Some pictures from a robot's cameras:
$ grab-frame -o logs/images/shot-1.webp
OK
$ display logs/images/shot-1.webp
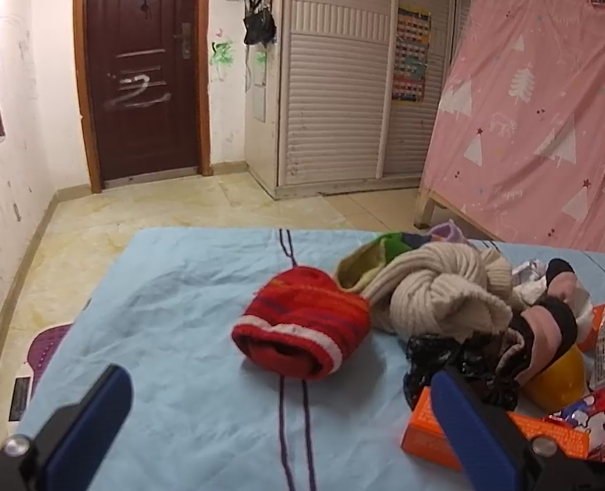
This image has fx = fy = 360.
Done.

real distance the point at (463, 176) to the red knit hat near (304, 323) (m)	1.78
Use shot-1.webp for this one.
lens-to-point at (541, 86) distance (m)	1.25
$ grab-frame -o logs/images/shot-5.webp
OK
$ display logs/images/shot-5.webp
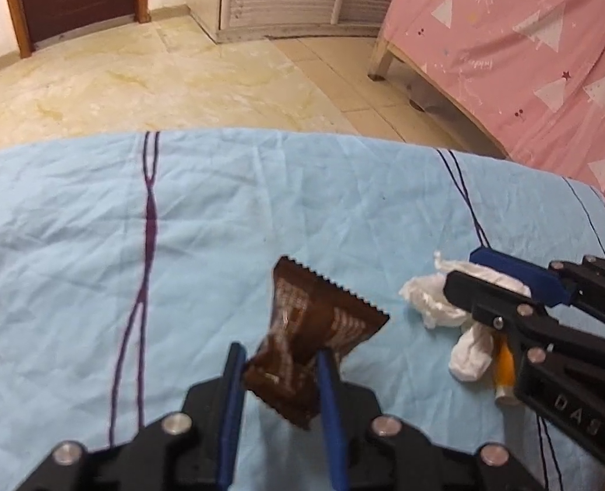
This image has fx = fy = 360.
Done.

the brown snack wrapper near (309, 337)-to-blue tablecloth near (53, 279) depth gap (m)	0.03
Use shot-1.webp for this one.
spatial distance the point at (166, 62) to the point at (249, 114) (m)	0.71
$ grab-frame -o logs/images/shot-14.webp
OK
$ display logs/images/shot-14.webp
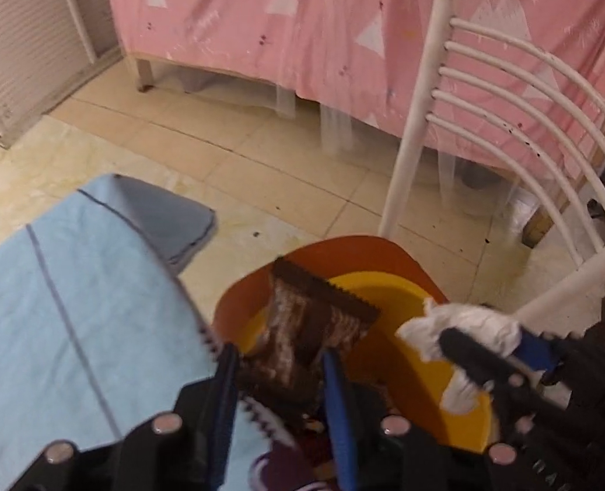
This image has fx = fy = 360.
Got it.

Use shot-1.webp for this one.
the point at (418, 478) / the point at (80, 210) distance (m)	2.46
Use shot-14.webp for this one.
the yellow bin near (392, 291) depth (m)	0.36
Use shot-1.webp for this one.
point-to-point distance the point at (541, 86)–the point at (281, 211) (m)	1.60
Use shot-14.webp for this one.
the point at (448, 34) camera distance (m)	0.37
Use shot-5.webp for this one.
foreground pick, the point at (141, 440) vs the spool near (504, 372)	point at (141, 440)
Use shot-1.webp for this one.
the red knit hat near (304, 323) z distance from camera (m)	0.18
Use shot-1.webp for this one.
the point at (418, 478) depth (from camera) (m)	0.13
